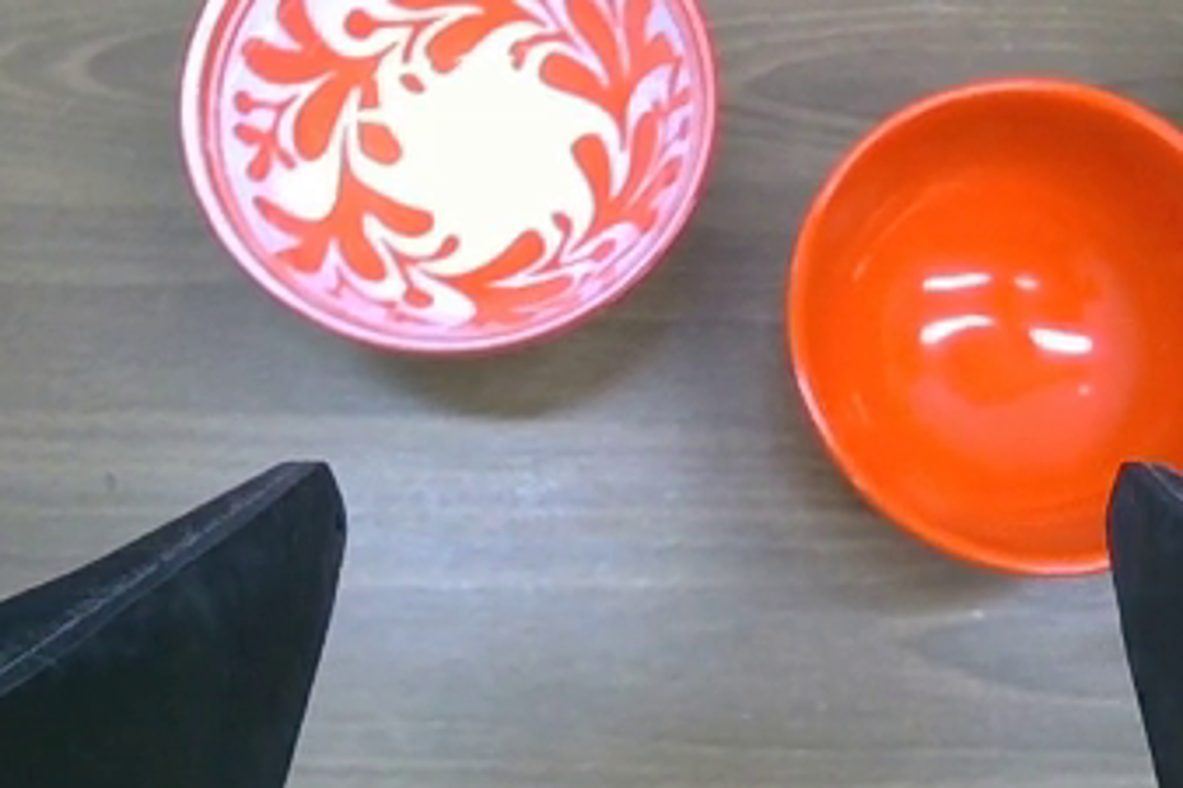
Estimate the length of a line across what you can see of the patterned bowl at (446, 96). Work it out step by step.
True size ≈ 11.3 cm
Opposite edges: (183, 106), (712, 106)
Apparent size = 712 - 183 = 529 px
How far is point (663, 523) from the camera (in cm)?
33.6
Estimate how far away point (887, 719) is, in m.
0.330
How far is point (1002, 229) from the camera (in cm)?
33.1
